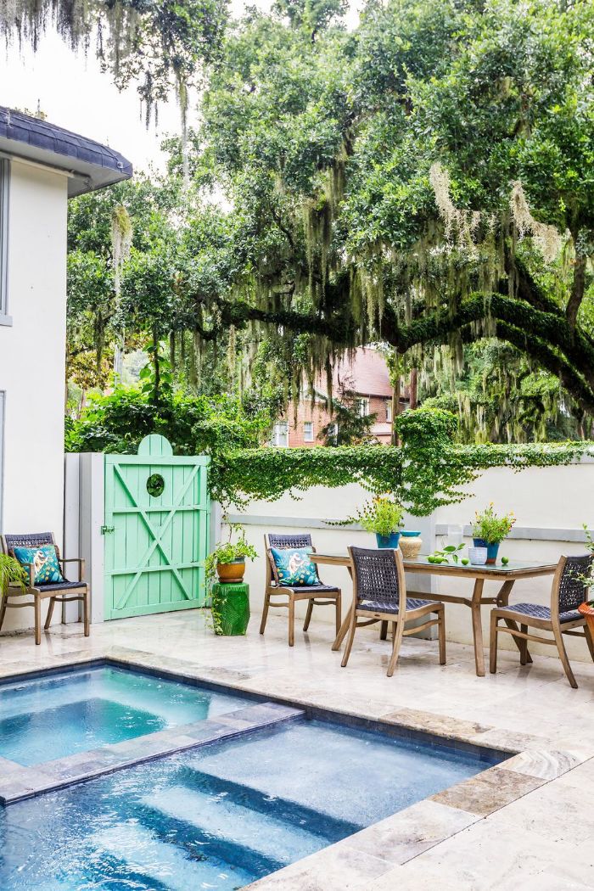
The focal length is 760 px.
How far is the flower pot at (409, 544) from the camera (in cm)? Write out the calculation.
Opposite edges: (410, 531), (410, 559)
Real size ≈ 22.1 cm
Size in the image = 559 − 531 = 28 px
Distance = focal length × real size ÷ size in the image = 760 × 22.1 ÷ 28 = 599.9 cm
